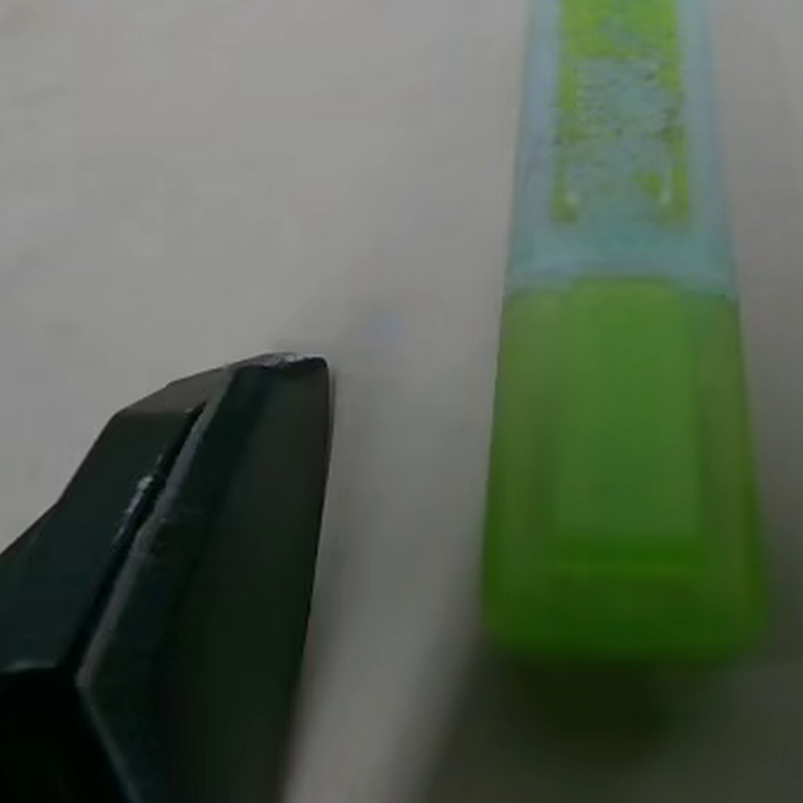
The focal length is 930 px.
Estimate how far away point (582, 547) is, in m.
0.070
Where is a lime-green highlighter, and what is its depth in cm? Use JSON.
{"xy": [624, 528], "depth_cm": 7.1}
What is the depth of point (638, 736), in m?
0.080
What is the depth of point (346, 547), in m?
0.090
